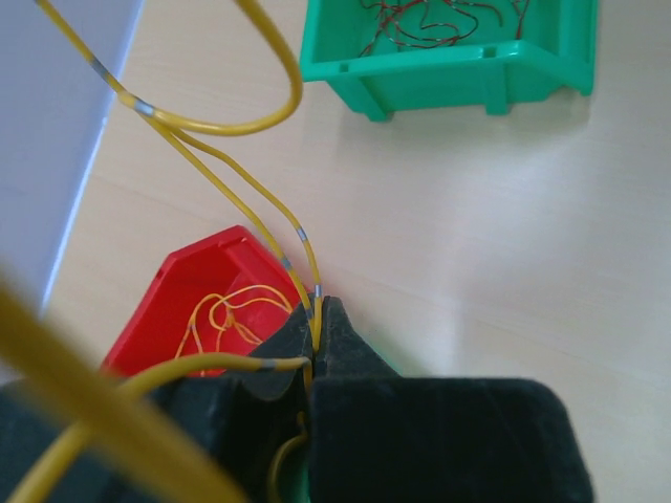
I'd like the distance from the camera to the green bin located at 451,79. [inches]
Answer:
10.5 in.
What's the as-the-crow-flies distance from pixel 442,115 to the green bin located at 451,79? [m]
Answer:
0.049 m.
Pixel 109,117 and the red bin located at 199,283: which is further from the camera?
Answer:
Pixel 109,117.
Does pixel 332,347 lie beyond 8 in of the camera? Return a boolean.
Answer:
False
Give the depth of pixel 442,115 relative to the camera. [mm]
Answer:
314 mm.
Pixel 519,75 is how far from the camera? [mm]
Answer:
251 mm.
